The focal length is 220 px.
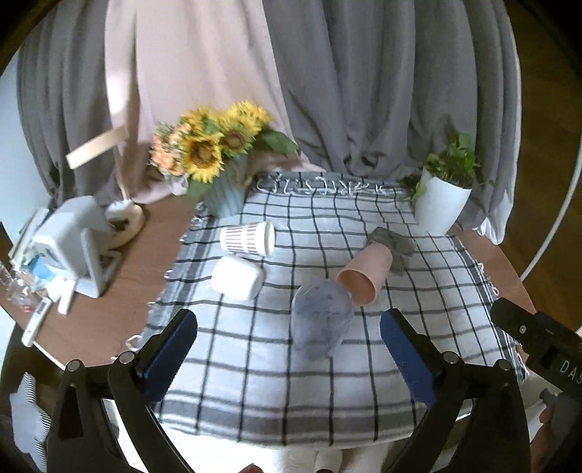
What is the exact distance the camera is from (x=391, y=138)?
1.538 ft

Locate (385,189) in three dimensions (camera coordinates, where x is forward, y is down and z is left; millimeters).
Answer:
(606, -172, -289)

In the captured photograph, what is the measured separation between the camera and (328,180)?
607 mm

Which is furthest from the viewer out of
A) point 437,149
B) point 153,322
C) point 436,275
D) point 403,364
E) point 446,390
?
point 437,149

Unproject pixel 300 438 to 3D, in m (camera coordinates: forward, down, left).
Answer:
(0.203, 0.238, -0.015)

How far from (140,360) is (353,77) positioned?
589 mm

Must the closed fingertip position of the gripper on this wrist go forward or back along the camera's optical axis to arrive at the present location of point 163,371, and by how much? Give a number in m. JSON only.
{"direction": "back", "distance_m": 0.061}

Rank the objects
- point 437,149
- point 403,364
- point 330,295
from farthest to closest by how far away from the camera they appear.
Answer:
point 437,149 > point 330,295 > point 403,364

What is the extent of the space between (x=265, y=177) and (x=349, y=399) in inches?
22.26

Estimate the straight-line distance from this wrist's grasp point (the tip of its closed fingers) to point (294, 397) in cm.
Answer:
20.0

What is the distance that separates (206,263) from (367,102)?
21.08 inches

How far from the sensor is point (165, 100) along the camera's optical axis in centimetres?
40.7

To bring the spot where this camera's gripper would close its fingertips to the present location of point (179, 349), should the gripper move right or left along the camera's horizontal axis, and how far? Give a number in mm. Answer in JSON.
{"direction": "left", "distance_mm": 50}

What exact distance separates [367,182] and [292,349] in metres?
0.509

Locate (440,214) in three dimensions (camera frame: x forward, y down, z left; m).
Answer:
(0.447, -0.078, -0.368)

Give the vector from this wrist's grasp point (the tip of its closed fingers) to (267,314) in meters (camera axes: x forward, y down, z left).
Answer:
(0.214, 0.072, 0.033)

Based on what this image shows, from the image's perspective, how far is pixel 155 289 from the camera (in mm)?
379

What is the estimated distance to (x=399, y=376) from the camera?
0.256m

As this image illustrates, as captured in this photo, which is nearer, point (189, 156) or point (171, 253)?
point (189, 156)

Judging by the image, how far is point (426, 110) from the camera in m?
0.429

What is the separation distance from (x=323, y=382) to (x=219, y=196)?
430mm

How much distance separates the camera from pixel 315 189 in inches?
24.08

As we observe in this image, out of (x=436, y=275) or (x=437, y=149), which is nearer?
(x=436, y=275)

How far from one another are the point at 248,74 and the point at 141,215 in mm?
465

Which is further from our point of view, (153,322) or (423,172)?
(423,172)

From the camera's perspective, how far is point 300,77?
16.55 inches

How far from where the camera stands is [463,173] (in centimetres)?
38.1
